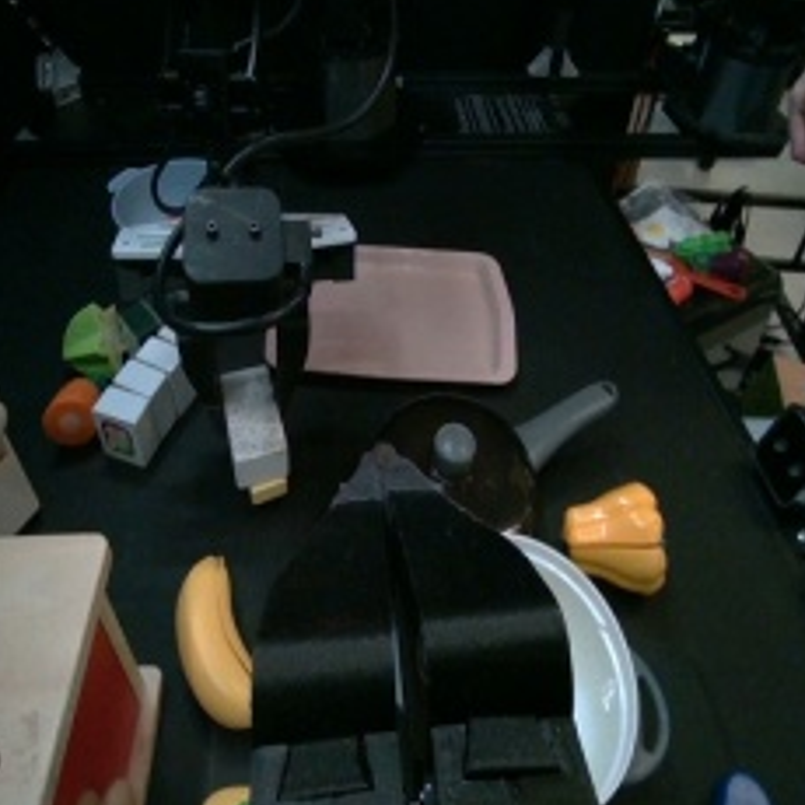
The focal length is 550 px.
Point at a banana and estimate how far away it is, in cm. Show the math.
Position in the image: (208, 631)
Opposite edges: (179, 655), (243, 639)
Span in pixels = sqrt((243 - 179)^2 + (655 - 639)^2) = 66 px
True span ≈ 3.5 cm
Distance = focal length * true span / span in pixels = 550 * 3.5 / 66 = 29.2 cm
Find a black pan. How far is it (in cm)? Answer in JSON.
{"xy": [470, 470], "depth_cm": 35.3}
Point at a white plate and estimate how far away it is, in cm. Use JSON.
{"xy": [603, 663], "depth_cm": 27.5}
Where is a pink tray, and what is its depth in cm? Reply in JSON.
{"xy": [407, 313], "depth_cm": 50.2}
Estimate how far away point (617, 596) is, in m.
0.352
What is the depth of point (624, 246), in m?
0.569
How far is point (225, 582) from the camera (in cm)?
32.8
